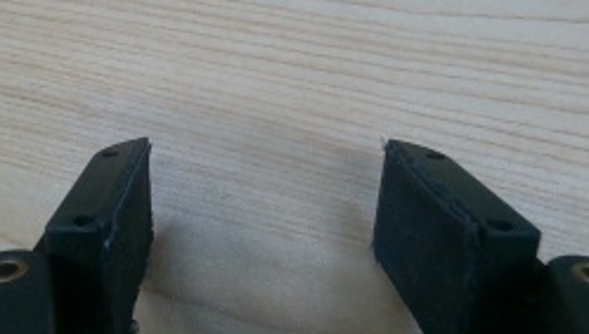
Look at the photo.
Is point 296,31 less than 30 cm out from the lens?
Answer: yes
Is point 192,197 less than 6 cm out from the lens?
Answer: no
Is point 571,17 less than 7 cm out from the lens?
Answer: no
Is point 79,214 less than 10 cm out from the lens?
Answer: yes
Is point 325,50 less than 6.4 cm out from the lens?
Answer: no
